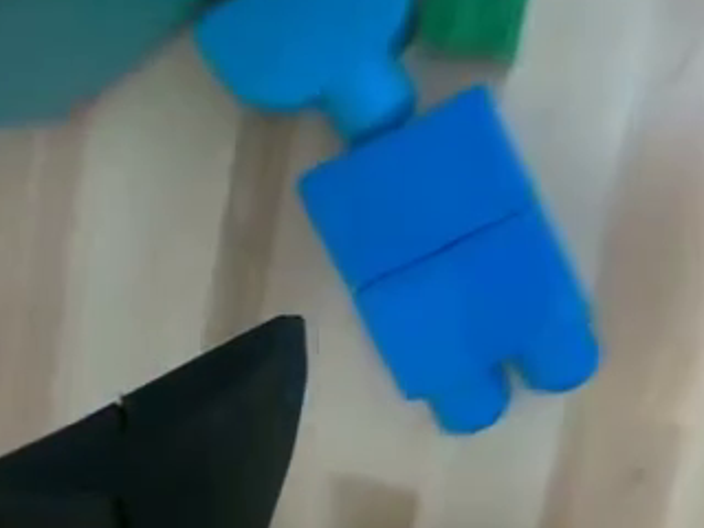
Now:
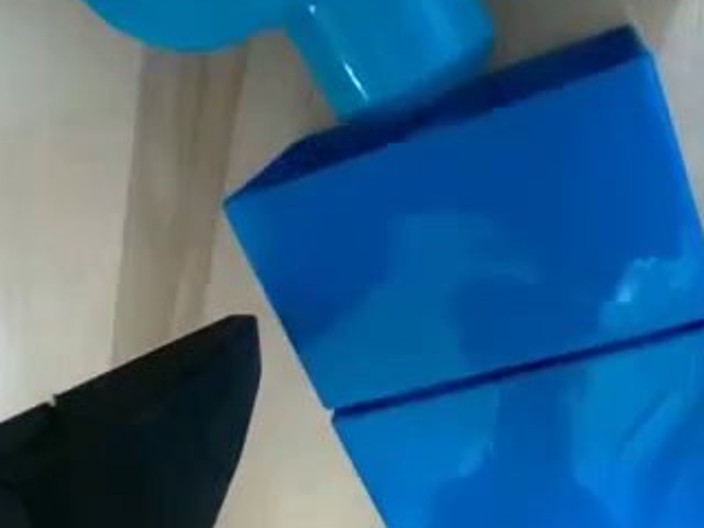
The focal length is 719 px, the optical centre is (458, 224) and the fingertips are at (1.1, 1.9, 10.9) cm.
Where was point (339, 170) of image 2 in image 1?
[354, 155]
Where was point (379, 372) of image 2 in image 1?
[377, 258]
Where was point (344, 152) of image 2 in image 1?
[356, 147]
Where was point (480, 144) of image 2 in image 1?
[412, 134]
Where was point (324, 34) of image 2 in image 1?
[337, 97]
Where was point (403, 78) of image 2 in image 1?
[374, 113]
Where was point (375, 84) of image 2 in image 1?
[361, 118]
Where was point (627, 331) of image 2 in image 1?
[494, 218]
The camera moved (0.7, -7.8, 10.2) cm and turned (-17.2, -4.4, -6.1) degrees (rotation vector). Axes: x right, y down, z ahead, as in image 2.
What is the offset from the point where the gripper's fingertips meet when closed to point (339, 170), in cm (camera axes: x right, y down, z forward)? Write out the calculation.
Same point in image 1: (354, 155)
Lens distortion: small
With the camera's turn undone = (354, 155) rotated by (17.2, 4.4, 6.1) degrees = (425, -83)
Shift in y = -83 - 170 = -253 px
Pixels from centre = -83 - 224 = -307 px
Depth = (focal length × move down - pixels from centre × move ahead) / shift = (719 × (-7.8) - (-307) × 10.2) / (-253) = (-5608.2 - (-3131.4)) / (-253) = -2476.8 / (-253) = 9.8 cm
Right of the camera = (x - centre x) × depth / focal length = (339 - 458) × 9.8 / 719 = -1.6 cm
Down from the camera = (y - centre y) × depth / focal length = (170 - 224) × 9.8 / 719 = -0.7 cm
Offset = (right, down, depth) - fingertips = (-1.6, -0.7, 9.8) - (1.1, 1.9, 10.9) = (-2.7, -2.6, -1.1) cm
Between the fingers? no
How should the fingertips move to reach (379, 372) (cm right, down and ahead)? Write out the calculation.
Same point in image 1: (377, 258)
Lens distortion: small
With the camera's turn undone = (377, 258) rotated by (17.2, 4.4, 6.1) degrees = (440, 33)
Shift in y = 33 - 372 = -339 px
Pixels from centre = 33 - 224 = -191 px
Depth = (focal length × move down - pixels from centre × move ahead) / shift = (719 × (-7.8) - (-191) × 10.2) / (-339) = (-5608.2 - (-1948.2)) / (-339) = -3660 / (-339) = 10.8 cm
Right of the camera = (x - centre x) × depth / focal length = (379 - 458) × 10.8 / 719 = -1.2 cm
Down from the camera = (y - centre y) × depth / focal length = (372 - 224) × 10.8 / 719 = 2.2 cm
Offset = (right, down, depth) - fingertips = (-1.2, 2.2, 10.8) - (1.1, 1.9, 10.9) = (-2.3, 0.3, -0.1) cm
Between the fingers? maybe
